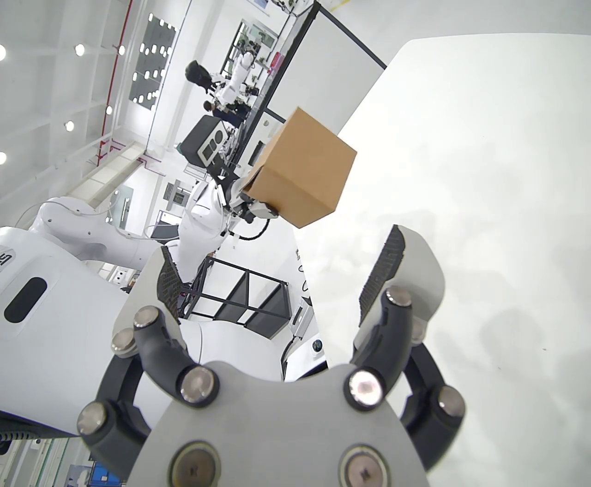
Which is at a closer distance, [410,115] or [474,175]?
[474,175]

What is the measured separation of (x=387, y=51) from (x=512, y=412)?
104.90 inches

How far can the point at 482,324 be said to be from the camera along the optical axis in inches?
9.18

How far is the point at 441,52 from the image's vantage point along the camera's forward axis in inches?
17.45

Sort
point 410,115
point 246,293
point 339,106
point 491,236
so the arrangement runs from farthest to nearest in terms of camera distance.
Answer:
point 246,293 → point 339,106 → point 410,115 → point 491,236

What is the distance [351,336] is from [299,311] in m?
1.261

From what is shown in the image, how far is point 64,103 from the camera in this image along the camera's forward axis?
411.1 cm

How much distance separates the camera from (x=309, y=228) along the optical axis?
0.631 metres

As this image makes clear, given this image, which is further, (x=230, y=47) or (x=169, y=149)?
(x=169, y=149)

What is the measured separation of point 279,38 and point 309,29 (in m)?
5.526

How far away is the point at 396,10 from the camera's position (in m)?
2.162

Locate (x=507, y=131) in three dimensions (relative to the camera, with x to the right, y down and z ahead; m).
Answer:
(0.294, -0.135, 0.282)

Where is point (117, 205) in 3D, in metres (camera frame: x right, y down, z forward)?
(-4.783, -0.675, 5.834)

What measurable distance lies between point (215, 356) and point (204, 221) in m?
0.255

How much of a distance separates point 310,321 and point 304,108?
1.290 meters

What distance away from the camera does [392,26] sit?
2099 millimetres

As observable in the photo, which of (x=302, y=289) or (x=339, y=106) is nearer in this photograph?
(x=339, y=106)

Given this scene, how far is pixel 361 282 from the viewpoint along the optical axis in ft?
1.333

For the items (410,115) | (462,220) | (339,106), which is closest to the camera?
(462,220)

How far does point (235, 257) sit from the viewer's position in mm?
3593

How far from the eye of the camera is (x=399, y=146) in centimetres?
45.3

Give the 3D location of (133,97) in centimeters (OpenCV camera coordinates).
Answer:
(-407.5, -338.6, 540.8)

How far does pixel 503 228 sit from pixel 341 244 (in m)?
0.284
